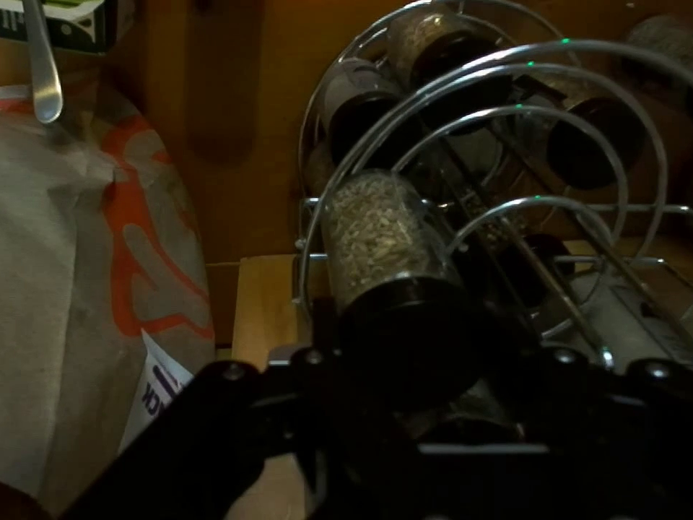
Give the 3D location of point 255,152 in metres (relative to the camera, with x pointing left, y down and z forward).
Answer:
(0.061, -0.072, 0.353)

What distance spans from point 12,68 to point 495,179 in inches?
11.77

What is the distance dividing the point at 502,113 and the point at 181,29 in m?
0.20

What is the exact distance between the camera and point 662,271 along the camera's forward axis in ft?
1.28

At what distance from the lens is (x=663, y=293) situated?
36.9cm

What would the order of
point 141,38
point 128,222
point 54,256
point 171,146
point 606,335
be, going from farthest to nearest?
point 171,146 > point 141,38 > point 128,222 > point 606,335 > point 54,256

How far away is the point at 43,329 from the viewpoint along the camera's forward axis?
147 mm

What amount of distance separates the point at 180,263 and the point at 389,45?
15.0 centimetres

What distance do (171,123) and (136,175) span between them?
9.0 cm

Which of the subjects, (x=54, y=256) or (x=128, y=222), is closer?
(x=54, y=256)

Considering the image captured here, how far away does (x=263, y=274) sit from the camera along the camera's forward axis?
1.249ft

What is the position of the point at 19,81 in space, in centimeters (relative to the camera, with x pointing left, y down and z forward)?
(19.8, -10.8, 31.0)

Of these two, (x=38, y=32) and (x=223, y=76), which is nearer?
(x=38, y=32)

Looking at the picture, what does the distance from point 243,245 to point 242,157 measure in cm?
6.9

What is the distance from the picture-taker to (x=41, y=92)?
22.8 cm

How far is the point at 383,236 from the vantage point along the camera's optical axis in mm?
179

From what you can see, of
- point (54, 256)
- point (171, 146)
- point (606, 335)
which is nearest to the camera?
point (54, 256)

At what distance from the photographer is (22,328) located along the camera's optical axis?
0.14 metres

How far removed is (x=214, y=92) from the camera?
12.98 inches

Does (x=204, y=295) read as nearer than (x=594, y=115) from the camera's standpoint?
No

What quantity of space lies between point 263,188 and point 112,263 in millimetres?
171

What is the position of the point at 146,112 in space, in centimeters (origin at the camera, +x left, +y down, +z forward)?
(12.8, -9.4, 33.1)

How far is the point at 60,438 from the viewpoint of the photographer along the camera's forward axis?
0.433 ft
